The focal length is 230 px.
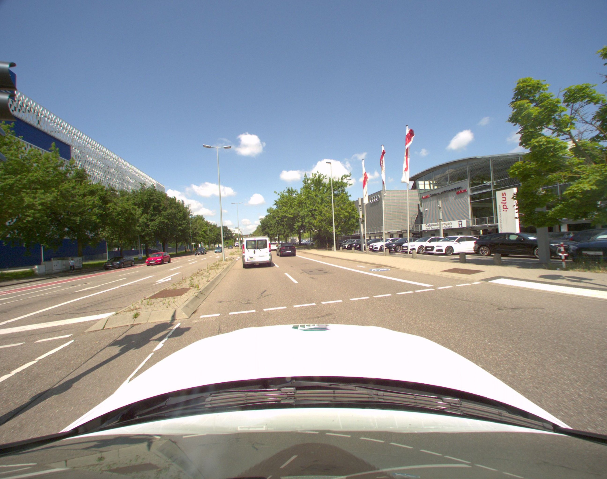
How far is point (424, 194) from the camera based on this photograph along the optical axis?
38.5 m

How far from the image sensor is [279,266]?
15.1 meters

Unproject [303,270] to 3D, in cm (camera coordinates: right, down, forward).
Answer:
(-23, 174, 1259)

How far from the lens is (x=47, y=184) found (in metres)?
21.6

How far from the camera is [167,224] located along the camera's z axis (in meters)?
49.4

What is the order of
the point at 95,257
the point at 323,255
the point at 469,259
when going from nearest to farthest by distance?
1. the point at 469,259
2. the point at 323,255
3. the point at 95,257

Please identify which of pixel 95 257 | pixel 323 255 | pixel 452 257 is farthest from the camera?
pixel 95 257

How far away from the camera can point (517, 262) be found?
397 inches

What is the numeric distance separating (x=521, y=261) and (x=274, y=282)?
11133mm

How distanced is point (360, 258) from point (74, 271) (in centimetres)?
3332

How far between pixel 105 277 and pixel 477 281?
22.2 m

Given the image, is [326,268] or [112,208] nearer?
[326,268]

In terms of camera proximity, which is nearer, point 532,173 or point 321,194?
point 532,173

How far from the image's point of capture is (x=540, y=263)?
9.50 meters

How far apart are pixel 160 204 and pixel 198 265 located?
135 ft

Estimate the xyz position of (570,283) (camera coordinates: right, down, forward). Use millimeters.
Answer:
(6969, 1186, 6036)

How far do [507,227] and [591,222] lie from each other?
404 inches

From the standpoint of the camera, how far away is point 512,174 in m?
8.63

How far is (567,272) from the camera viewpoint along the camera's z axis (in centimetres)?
701

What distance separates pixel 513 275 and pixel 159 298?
1076 centimetres

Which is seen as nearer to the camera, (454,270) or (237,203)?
(454,270)

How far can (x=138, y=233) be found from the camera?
40567mm

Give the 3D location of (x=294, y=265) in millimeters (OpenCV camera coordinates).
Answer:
(-853, 1808, 15109)
